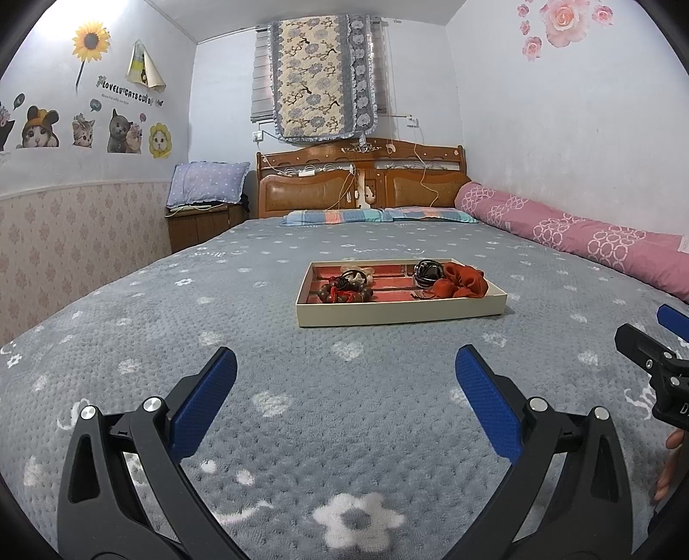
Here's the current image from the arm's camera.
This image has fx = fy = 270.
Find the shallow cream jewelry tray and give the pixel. (401,312)
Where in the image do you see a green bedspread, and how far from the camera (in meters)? not in frame
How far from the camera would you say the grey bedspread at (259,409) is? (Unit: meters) approximately 0.209 m
